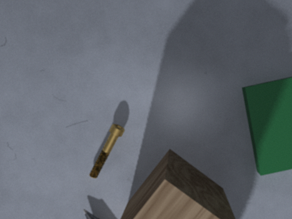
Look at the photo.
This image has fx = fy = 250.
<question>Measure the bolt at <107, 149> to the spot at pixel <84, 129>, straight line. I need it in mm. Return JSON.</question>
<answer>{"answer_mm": 23}</answer>
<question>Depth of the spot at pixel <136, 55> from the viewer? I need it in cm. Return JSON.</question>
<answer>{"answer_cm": 17.5}</answer>
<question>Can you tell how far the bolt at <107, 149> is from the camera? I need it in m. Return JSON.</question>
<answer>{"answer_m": 0.176}</answer>
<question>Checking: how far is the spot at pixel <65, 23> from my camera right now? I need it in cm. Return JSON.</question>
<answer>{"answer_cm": 17.9}</answer>
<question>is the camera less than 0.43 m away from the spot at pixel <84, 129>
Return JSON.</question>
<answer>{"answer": true}</answer>
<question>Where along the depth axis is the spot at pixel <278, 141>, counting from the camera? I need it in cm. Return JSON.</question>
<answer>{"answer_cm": 15.8}</answer>
